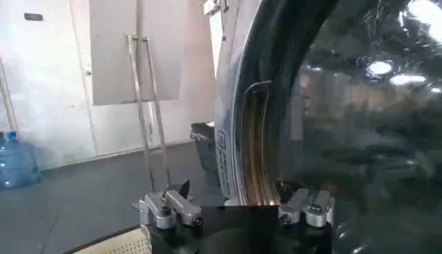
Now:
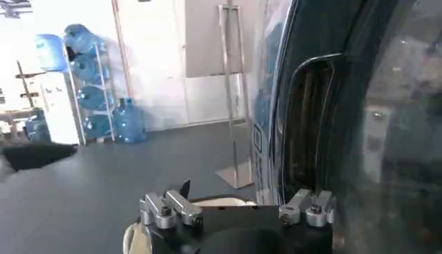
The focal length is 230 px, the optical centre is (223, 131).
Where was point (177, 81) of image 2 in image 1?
[80, 110]
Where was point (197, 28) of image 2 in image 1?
[105, 56]
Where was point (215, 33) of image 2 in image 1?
[125, 61]
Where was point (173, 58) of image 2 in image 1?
[73, 85]
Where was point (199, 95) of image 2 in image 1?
[108, 124]
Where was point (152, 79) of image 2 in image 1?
[46, 107]
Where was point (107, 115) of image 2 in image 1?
out of view
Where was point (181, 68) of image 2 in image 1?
[85, 96]
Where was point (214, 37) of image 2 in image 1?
[124, 65]
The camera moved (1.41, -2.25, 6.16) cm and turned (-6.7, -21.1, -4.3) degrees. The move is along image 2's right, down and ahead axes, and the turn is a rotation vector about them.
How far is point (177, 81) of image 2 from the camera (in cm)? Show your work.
In image 1: (80, 110)
Lens distortion: small
Without the rotation = (80, 110) rotated by (6.7, 21.1, 4.3) degrees = (180, 80)
Shift in x = 180 - 177 = 3 px, too small to triangulate
Depth ≈ 293.4 cm
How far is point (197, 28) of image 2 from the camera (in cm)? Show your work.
In image 1: (105, 56)
Lens distortion: small
Without the rotation = (105, 56) rotated by (6.7, 21.1, 4.3) degrees = (202, 29)
Shift in x = 202 - 197 = 5 px, too small to triangulate
Depth ≈ 114.6 cm
